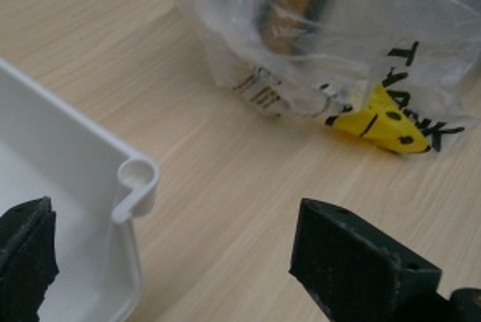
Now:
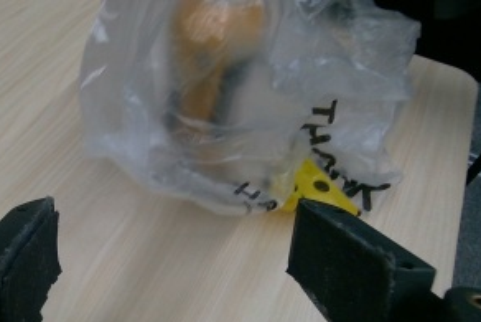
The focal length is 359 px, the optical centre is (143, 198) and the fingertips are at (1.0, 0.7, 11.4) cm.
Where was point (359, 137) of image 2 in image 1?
[439, 74]
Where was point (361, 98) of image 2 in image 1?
[444, 42]
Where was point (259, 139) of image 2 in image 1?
[346, 46]
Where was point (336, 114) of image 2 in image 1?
[416, 58]
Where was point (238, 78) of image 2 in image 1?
out of view
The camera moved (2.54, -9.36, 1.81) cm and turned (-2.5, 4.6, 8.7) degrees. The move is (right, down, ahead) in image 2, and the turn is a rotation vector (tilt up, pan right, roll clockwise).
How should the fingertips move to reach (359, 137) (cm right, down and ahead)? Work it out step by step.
In image 1: (439, 74)
Lens distortion: small
Corrected for the turn = (439, 74) rotated by (2.5, -4.6, -8.7) degrees = (376, 24)
Parallax in y = 24 - 137 = -113 px
Pixels from centre = 24 - 198 = -174 px
Depth = (focal length * move down - pixels from centre * move ahead) / parallax = (359 * (-9.36) - (-174) * 1.81) / (-113) = (-3360.24 - (-314.94)) / (-113) = -3045.3 / (-113) = 26.9 cm
Right of the camera ≈ 16.4 cm
Down from the camera ≈ -4.6 cm
From the fingertips = (right, down, depth) - fingertips = (16.4, -4.6, 26.9) - (1.0, 0.7, 11.4) = (15.4, -5.3, 15.5) cm
Between the fingers? no
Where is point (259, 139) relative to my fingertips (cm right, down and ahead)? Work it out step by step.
In image 1: (346, 46)
Lens distortion: small
Corrected for the turn = (346, 46) rotated by (2.5, -4.6, -8.7) degrees = (288, 7)
Parallax in y = 7 - 139 = -132 px
Pixels from centre = 7 - 198 = -191 px
Depth = (focal length * move down - pixels from centre * move ahead) / parallax = (359 * (-9.36) - (-191) * 1.81) / (-132) = (-3360.24 - (-345.71)) / (-132) = -3014.53 / (-132) = 22.8 cm
Right of the camera = (x - centre x) * depth / focal length = (259 - 143) * 22.8 / 359 = 7.4 cm
Down from the camera = (y - centre y) * depth / focal length = (139 - 198) * 22.8 / 359 = -3.7 cm
From the fingertips = (right, down, depth) - fingertips = (7.4, -3.7, 22.8) - (1.0, 0.7, 11.4) = (6.4, -4.4, 11.4) cm
Between the fingers? no
